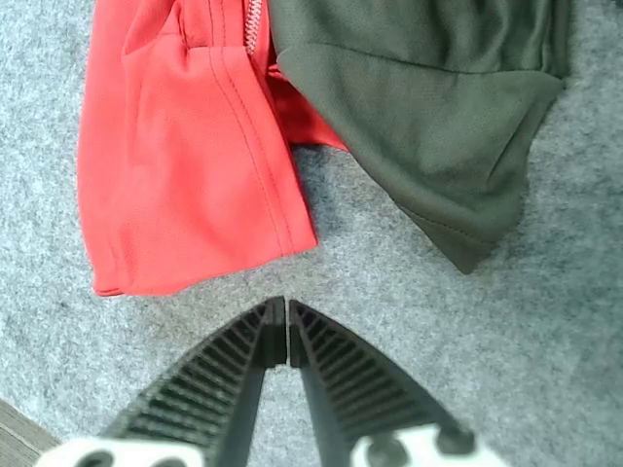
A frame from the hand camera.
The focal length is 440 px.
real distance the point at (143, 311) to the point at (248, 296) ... 2.6 in
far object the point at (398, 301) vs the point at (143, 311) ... The point at (143, 311)
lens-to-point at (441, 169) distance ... 7.4 in
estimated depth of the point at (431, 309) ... 8.1 in
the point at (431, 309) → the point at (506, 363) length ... 1.5 in
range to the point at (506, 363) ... 7.7 in
